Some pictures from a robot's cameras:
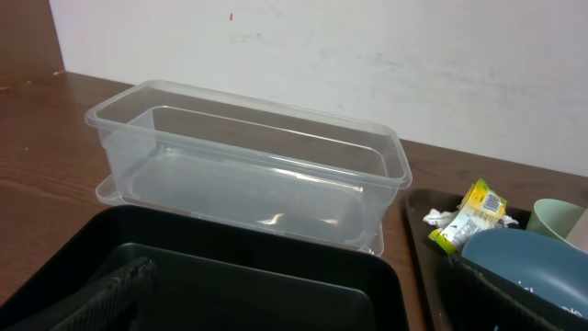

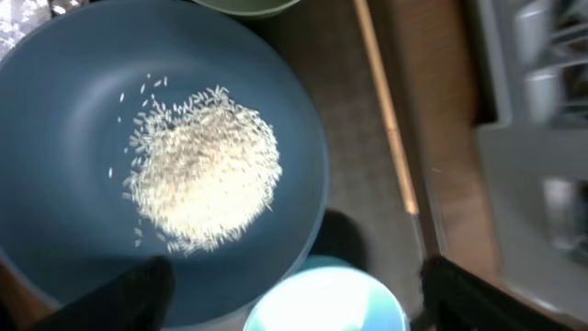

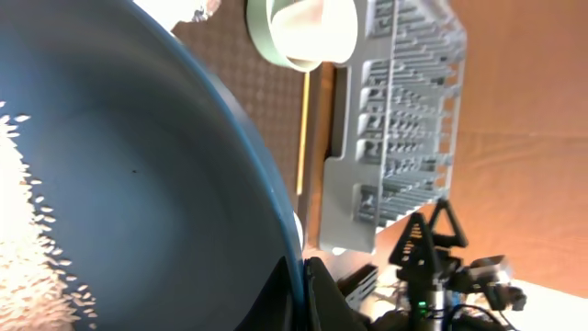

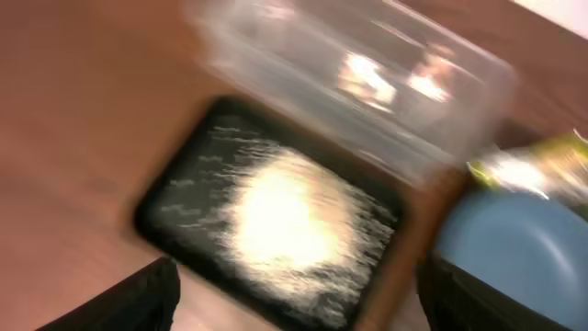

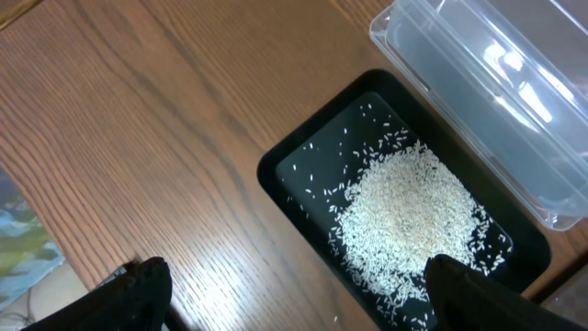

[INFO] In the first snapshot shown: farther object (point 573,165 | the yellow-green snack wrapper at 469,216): Point 573,165.
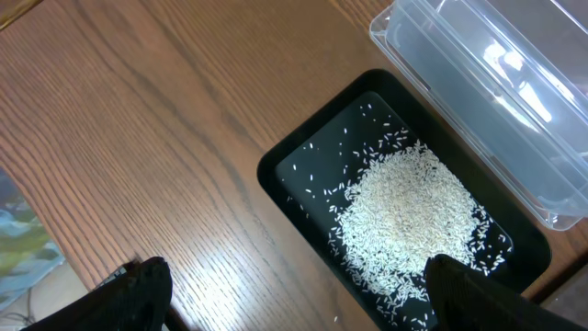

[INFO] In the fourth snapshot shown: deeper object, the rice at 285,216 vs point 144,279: The rice at 285,216.
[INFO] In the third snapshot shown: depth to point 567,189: 767 mm.
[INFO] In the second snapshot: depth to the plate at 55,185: 209 mm.
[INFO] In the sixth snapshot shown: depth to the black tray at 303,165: 349 mm.
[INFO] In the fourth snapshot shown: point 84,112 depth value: 375 mm.
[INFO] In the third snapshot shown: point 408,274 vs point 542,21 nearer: Point 408,274.
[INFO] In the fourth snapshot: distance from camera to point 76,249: 336 mm.
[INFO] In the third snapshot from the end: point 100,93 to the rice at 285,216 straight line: 286 mm.
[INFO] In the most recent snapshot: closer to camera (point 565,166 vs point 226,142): Point 565,166.
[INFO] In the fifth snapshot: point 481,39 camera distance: 326 mm.
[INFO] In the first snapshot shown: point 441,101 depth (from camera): 568 mm.
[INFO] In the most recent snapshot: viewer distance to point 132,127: 363 mm.
